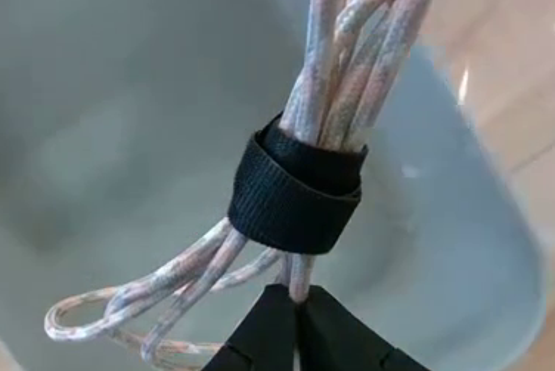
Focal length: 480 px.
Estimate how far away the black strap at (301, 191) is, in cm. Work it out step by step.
True size: about 2.3 cm
Endpoints: (238, 167), (353, 211)
Size in the image = sqrt((353 - 238)^2 + (211 - 167)^2) = 123 px
Depth = focal length * true size / size in the image = 480 * 2.3 / 123 = 9.0 cm
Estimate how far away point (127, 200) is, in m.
0.19
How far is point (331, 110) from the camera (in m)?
0.09
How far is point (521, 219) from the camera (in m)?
0.21
